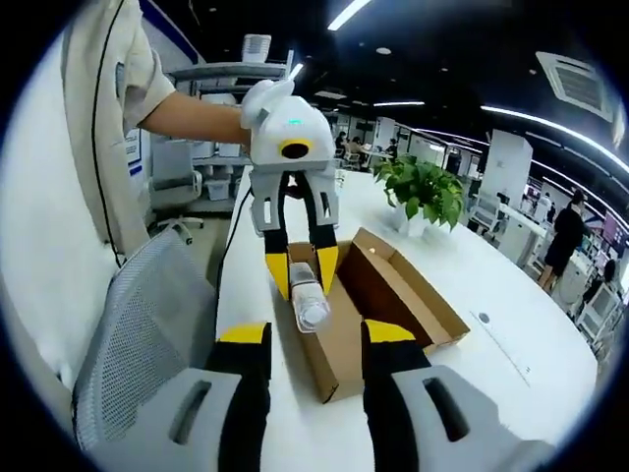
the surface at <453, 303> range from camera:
42.1 cm.
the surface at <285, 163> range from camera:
17.9 cm.
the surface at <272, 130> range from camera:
14.5 cm.
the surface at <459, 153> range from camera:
473.3 cm.
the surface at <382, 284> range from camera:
35.0 cm.
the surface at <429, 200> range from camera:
62.2 cm.
